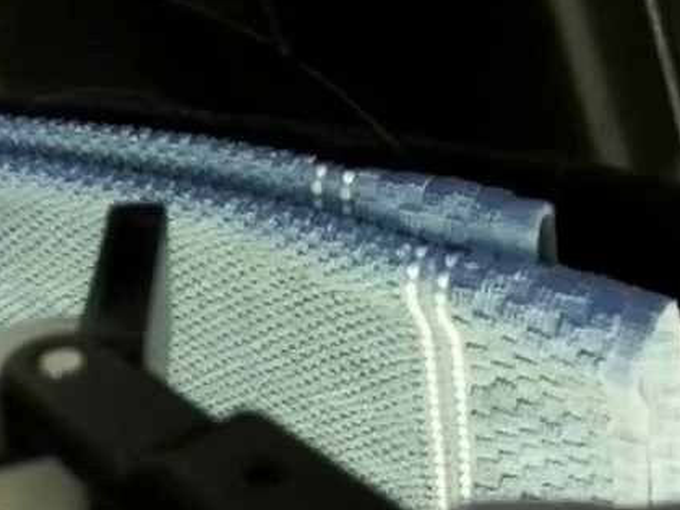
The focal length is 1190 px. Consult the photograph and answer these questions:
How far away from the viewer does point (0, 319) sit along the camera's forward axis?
449 millimetres

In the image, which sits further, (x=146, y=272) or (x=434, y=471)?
(x=434, y=471)

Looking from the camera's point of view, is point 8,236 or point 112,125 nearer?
point 112,125

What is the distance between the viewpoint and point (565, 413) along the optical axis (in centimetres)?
35.1

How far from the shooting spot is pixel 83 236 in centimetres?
39.3

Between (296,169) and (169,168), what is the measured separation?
4.4 centimetres

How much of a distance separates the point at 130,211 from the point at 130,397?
46 millimetres

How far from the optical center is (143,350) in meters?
0.129

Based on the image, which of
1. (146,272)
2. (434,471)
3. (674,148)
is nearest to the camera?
(146,272)

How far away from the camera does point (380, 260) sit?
333 mm

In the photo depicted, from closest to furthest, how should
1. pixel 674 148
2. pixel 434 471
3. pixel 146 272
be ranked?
pixel 146 272 → pixel 674 148 → pixel 434 471

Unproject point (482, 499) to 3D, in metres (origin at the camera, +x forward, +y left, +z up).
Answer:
(0.396, -0.045, -0.078)

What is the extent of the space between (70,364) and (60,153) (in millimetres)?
274

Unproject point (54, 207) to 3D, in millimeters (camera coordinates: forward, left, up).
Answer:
(385, 94, 16)

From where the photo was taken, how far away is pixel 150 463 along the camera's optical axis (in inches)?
3.77

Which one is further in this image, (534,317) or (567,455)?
(567,455)

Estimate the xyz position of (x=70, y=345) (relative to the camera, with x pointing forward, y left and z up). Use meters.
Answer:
(0.118, 0.027, -0.009)

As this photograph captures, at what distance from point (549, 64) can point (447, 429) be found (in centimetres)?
13.4

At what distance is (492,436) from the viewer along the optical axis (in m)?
0.374

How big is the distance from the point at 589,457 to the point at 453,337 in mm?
57

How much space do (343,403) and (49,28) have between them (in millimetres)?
153

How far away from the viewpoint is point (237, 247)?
36.2 centimetres

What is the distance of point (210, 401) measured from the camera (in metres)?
0.425
